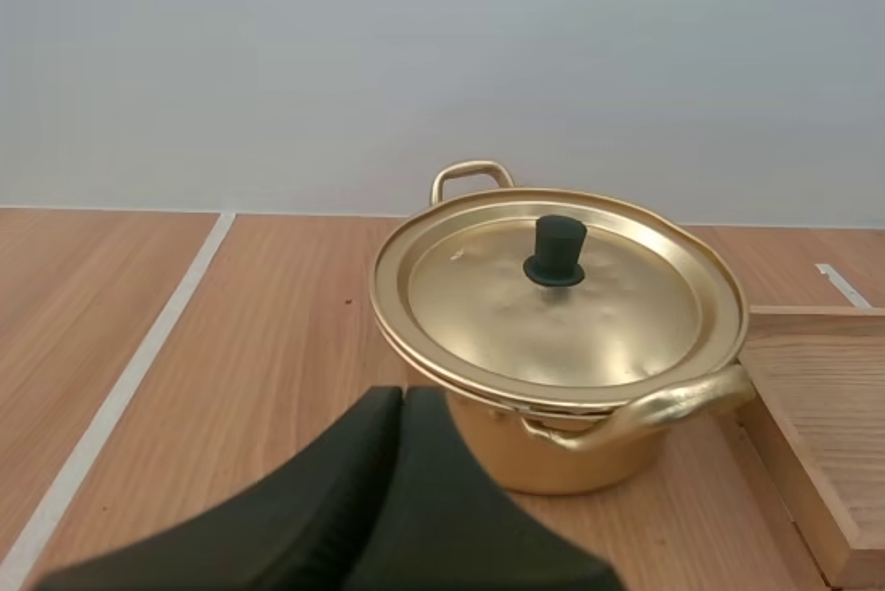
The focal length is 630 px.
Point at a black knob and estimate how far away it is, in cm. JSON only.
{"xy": [554, 268], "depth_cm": 27.7}
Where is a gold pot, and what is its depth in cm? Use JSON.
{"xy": [583, 327], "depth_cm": 25.8}
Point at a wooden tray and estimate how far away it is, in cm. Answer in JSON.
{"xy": [861, 424], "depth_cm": 31.0}
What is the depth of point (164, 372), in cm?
32.9
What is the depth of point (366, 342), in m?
0.361
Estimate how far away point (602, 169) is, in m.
0.482
